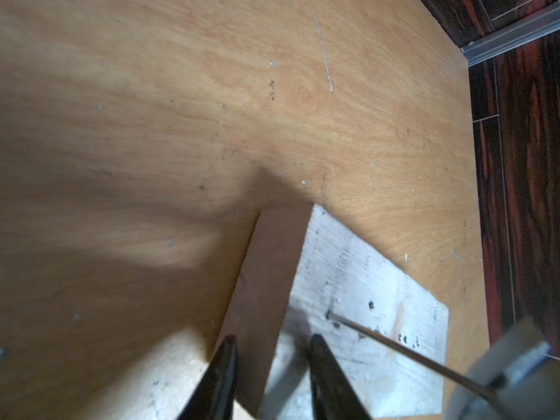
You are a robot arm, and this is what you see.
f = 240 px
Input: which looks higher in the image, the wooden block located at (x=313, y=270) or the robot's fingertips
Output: the wooden block located at (x=313, y=270)
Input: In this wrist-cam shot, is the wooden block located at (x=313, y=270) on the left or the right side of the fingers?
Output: right
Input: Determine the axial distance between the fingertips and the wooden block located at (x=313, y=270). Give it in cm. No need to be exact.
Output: 2 centimetres
